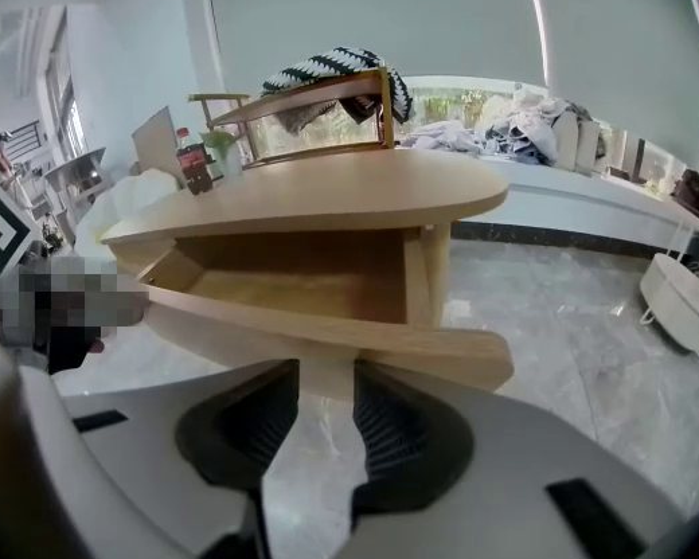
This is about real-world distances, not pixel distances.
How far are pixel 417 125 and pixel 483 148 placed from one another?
404mm

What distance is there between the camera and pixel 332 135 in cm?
113.9

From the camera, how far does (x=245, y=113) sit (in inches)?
21.32

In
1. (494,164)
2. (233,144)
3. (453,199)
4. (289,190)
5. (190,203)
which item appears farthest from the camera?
(494,164)

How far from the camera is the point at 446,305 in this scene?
26.15 inches

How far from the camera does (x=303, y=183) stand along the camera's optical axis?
27.1 centimetres

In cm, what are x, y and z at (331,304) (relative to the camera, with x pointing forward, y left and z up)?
(22.6, 2.0, -2.8)

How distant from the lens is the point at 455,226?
93.3 centimetres

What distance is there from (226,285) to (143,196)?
1557mm

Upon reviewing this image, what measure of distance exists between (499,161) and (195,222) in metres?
1.040

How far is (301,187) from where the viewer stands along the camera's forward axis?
251 mm

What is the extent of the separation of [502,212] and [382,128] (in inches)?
26.64

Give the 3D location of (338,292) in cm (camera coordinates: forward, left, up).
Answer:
(23.9, 1.3, -1.5)

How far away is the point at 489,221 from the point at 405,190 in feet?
3.048

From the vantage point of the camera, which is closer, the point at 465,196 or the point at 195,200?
the point at 465,196

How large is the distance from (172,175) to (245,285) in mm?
1538

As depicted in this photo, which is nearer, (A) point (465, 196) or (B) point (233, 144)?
(A) point (465, 196)

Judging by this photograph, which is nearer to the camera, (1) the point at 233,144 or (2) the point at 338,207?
(2) the point at 338,207

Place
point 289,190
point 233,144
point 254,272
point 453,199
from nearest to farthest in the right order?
point 453,199 → point 289,190 → point 254,272 → point 233,144

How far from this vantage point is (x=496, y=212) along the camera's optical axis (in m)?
0.827

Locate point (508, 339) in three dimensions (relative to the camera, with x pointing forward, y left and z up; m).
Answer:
(0.526, -0.475, -0.182)

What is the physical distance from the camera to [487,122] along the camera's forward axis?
816mm

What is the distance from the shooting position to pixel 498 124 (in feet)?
2.429
